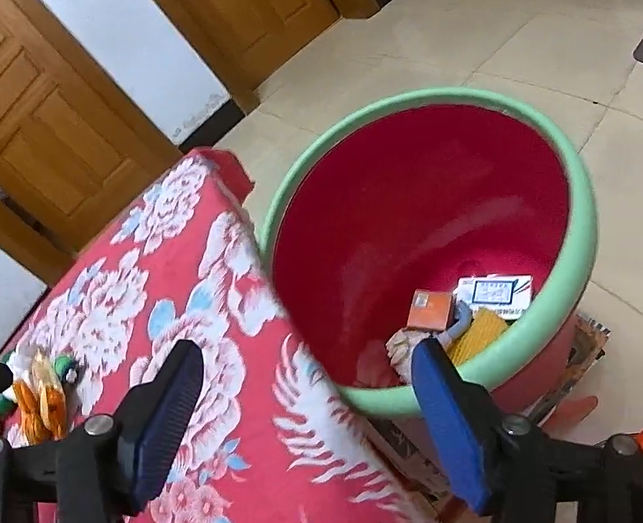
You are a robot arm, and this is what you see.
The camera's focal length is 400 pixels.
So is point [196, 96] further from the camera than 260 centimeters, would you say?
nope

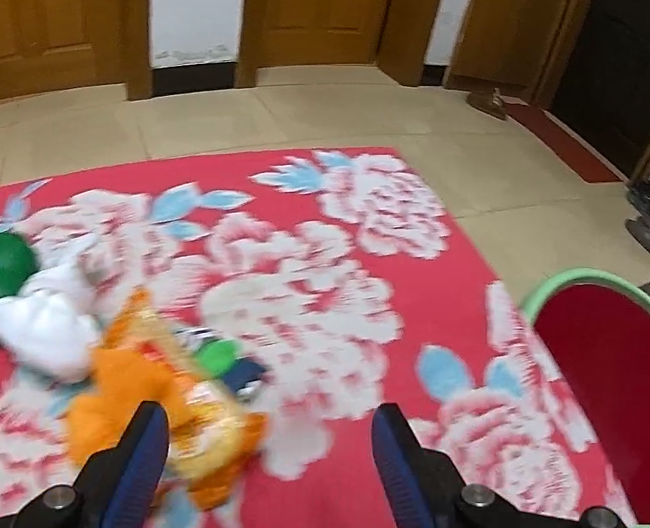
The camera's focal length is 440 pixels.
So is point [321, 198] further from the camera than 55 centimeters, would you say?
nope

